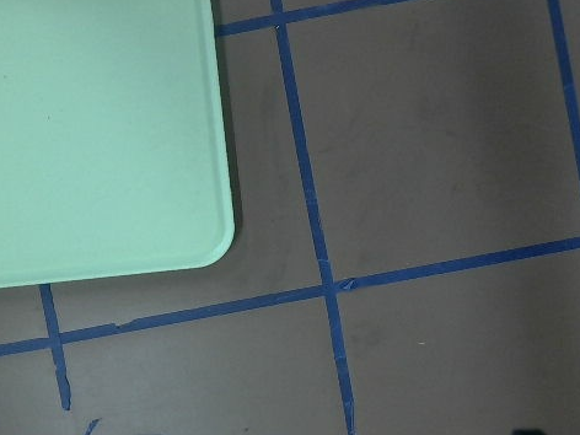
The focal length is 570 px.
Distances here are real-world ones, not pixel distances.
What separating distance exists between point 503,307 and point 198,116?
12.31 inches

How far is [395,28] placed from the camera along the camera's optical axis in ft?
1.63

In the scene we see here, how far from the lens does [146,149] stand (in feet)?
1.62

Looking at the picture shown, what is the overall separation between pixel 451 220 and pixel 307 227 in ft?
0.41

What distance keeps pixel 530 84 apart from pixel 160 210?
1.108ft

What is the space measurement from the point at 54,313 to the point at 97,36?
242mm

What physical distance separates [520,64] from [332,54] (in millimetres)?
162

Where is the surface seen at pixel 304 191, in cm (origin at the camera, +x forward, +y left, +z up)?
(49.6, -1.2, 2.3)

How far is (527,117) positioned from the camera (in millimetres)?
497

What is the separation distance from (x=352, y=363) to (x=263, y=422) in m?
0.09

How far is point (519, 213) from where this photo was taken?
0.50 metres

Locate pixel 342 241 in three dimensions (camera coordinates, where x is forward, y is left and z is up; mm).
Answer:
(496, -45, -21)

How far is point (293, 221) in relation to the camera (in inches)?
19.51

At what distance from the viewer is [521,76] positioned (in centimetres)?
49.7

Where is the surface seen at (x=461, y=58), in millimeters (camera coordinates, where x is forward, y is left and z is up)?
(497, -148, 137)

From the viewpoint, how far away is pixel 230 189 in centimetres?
48.9

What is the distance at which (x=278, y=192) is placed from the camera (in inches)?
19.52

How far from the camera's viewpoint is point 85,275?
48.8 cm
